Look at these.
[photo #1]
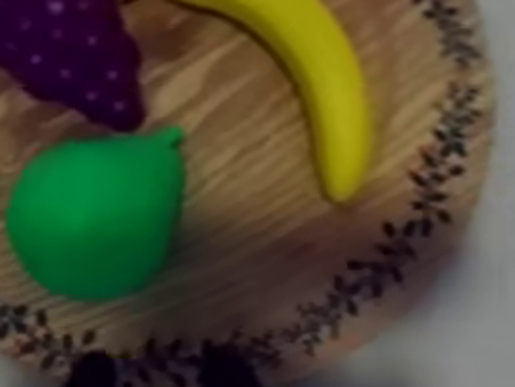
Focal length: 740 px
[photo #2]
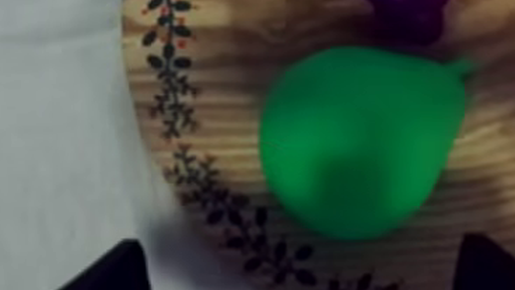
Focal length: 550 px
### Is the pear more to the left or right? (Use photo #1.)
left

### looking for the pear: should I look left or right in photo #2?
right

